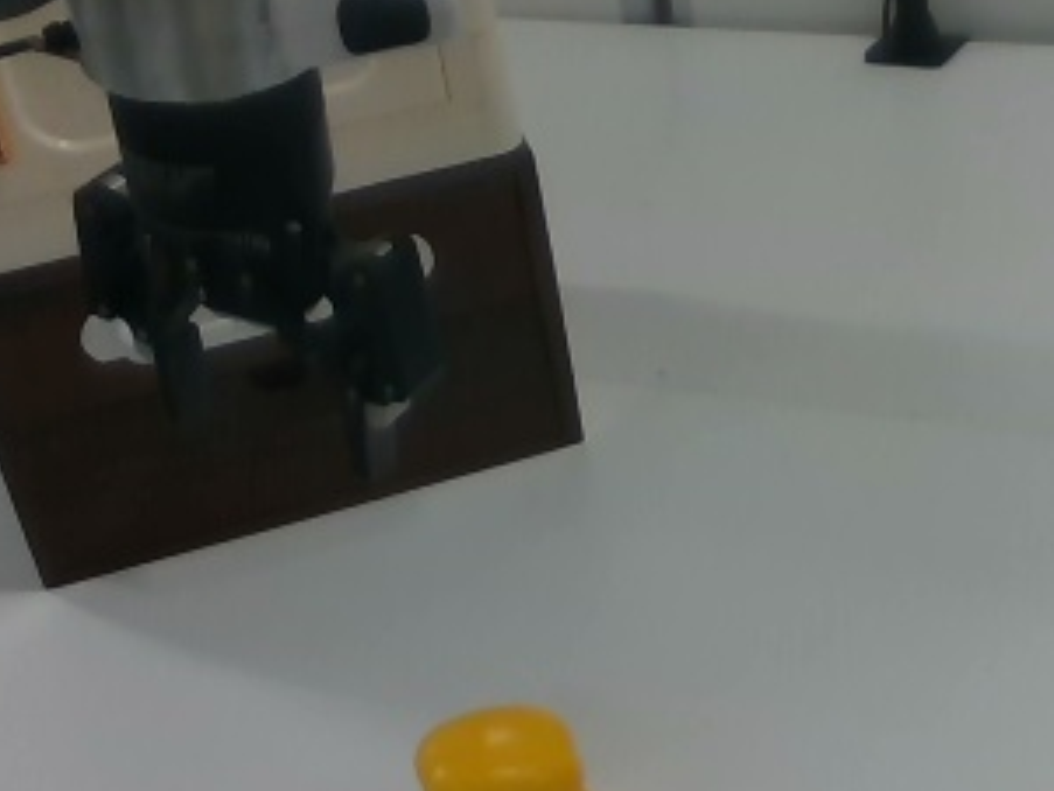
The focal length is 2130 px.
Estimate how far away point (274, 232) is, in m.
0.78
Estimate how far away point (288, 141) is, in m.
0.75
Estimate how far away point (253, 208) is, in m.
0.75
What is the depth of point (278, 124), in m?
0.74
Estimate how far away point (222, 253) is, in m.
0.80
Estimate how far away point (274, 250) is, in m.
0.78
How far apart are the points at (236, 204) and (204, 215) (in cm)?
1.2
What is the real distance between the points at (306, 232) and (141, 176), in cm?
6.1
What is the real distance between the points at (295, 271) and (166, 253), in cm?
6.2
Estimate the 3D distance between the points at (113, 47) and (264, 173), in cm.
6.7
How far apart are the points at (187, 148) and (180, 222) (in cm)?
3.1
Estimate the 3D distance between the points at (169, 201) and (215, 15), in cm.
7.9
